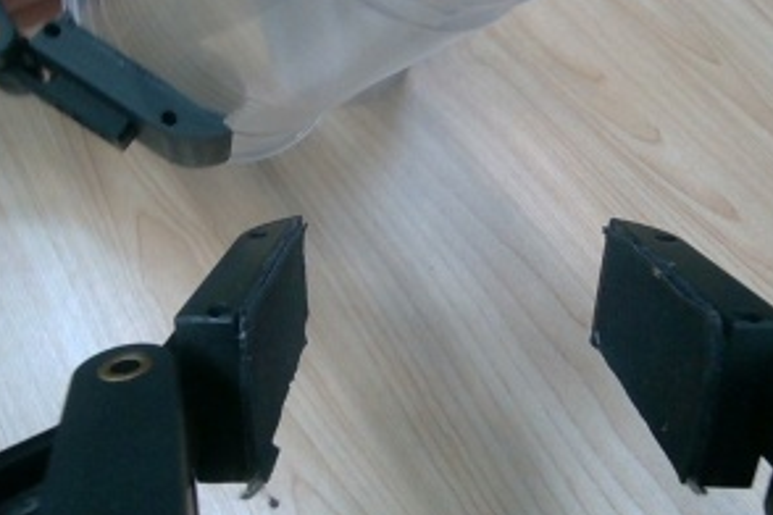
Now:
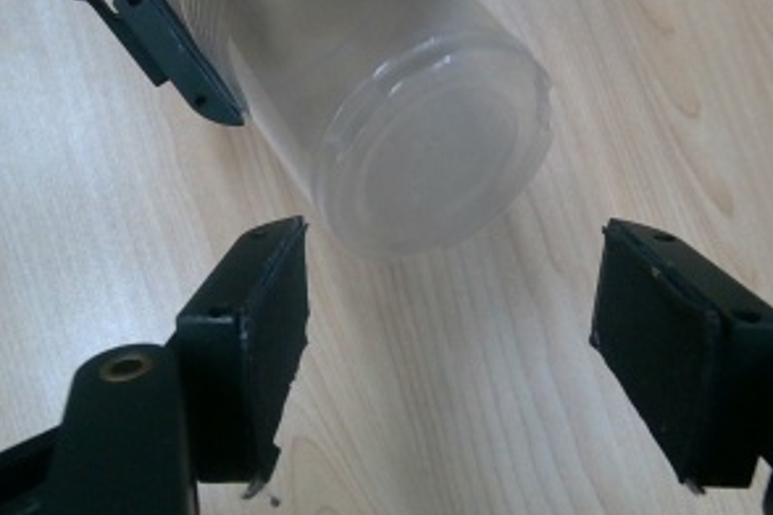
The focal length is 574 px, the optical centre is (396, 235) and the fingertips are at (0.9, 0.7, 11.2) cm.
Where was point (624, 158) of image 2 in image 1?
[605, 197]
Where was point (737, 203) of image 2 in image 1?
[738, 206]
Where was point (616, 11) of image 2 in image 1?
[545, 77]
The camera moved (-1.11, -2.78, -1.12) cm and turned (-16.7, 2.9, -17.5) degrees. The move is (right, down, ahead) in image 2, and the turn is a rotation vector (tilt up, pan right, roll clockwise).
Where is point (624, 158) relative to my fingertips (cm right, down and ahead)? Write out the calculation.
Same point in image 1: (605, 197)
Lens distortion: small
With the camera's turn undone = (605, 197) rotated by (16.7, -2.9, 17.5) degrees = (610, 90)
Shift in y = 90 - 158 = -68 px
Pixels from centre = 90 - 235 = -145 px
Depth = (focal length * move down - pixels from centre * move ahead) / shift = (574 * (-2.78) - (-145) * (-1.12)) / (-68) = (-1595.72 - 162.4) / (-68) = -1758.12 / (-68) = 25.9 cm
Right of the camera = (x - centre x) * depth / focal length = (624 - 396) * 25.9 / 574 = 10.3 cm
Down from the camera = (y - centre y) * depth / focal length = (158 - 235) * 25.9 / 574 = -3.5 cm
Offset = (right, down, depth) - fingertips = (10.3, -3.5, 25.9) - (0.9, 0.7, 11.2) = (9.4, -4.2, 14.7) cm
If I closed now, would that point be between the fingertips? no
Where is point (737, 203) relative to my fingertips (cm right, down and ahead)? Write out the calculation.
Same point in image 1: (738, 206)
Lens distortion: small
With the camera's turn undone = (738, 206) rotated by (16.7, -2.9, 17.5) degrees = (728, 141)
Shift in y = 141 - 203 = -62 px
Pixels from centre = 141 - 235 = -94 px
Depth = (focal length * move down - pixels from centre * move ahead) / shift = (574 * (-2.78) - (-94) * (-1.12)) / (-62) = (-1595.72 - 105.28) / (-62) = -1701 / (-62) = 27.4 cm
Right of the camera = (x - centre x) * depth / focal length = (737 - 396) * 27.4 / 574 = 16.3 cm
Down from the camera = (y - centre y) * depth / focal length = (203 - 235) * 27.4 / 574 = -1.5 cm
Offset = (right, down, depth) - fingertips = (16.3, -1.5, 27.4) - (0.9, 0.7, 11.2) = (15.4, -2.2, 16.2) cm
If I closed now, would that point be between the fingertips? no
